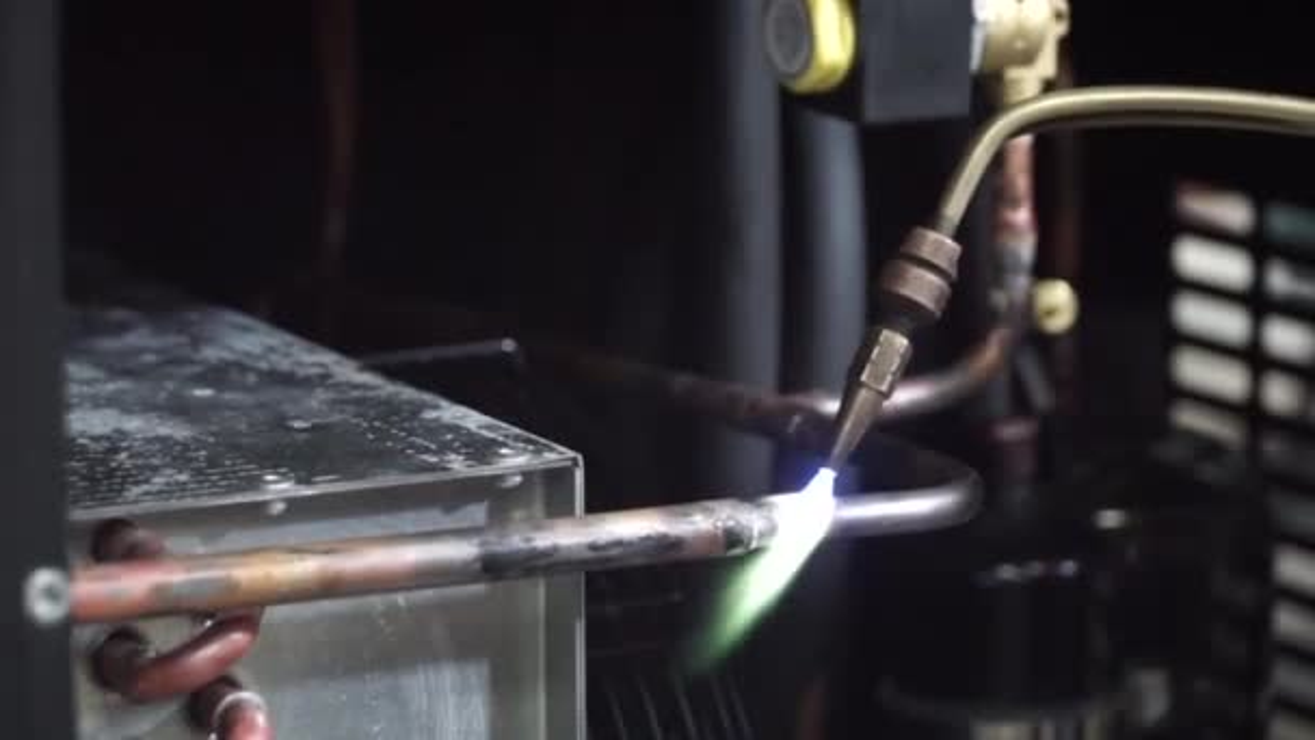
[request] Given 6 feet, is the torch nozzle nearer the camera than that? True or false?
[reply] true
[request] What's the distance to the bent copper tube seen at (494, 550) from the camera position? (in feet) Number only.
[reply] 3.0
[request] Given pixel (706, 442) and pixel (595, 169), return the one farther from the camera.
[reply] pixel (595, 169)
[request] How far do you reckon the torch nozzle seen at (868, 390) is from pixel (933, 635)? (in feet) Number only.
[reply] 1.0
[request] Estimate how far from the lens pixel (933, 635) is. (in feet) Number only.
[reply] 4.3
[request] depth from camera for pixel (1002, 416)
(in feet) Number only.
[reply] 4.4
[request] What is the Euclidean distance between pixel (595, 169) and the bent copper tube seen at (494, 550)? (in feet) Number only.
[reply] 1.8
